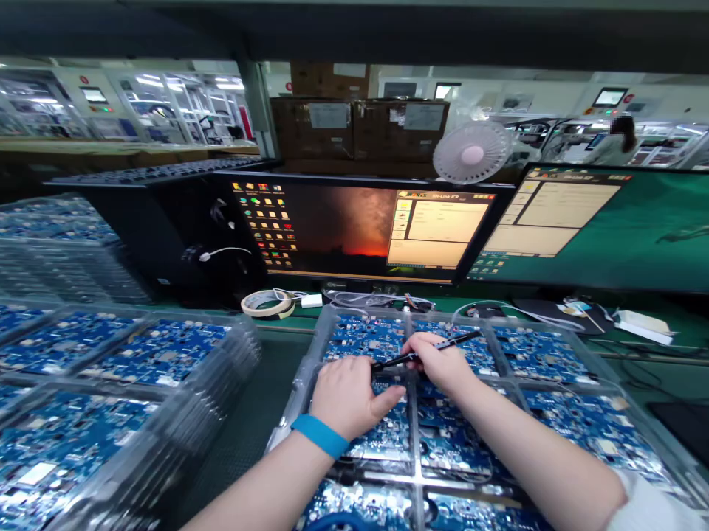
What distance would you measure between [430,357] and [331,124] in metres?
0.792

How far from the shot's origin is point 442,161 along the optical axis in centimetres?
30.8

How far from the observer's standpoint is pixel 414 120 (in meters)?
0.633

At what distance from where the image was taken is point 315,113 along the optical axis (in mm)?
649

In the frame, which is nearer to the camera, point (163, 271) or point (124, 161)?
point (163, 271)

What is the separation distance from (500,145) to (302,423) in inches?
19.47

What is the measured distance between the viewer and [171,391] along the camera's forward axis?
0.927ft

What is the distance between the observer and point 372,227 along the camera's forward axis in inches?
16.47

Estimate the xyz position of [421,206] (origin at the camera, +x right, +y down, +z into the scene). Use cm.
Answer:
(11.0, -12.7, 37.5)

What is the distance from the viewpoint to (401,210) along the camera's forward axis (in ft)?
1.263

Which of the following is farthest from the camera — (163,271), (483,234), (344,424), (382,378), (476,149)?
(163,271)

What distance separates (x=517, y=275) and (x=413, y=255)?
9.89 inches

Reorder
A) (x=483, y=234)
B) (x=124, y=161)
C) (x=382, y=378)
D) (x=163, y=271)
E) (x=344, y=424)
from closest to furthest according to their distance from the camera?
1. (x=344, y=424)
2. (x=382, y=378)
3. (x=483, y=234)
4. (x=163, y=271)
5. (x=124, y=161)

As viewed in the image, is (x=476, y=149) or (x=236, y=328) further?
(x=236, y=328)

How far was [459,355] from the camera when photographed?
0.275 meters

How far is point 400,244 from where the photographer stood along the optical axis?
44.7cm

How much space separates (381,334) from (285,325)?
0.216 metres

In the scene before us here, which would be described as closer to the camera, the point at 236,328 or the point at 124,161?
the point at 236,328

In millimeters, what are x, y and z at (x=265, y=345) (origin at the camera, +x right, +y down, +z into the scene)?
(-165, 197, 449)

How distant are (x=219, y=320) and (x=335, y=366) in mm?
224

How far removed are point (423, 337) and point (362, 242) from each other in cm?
24.8

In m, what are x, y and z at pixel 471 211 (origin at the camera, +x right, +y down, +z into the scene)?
(0.192, -0.118, 0.371)

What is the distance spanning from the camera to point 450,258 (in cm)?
46.3
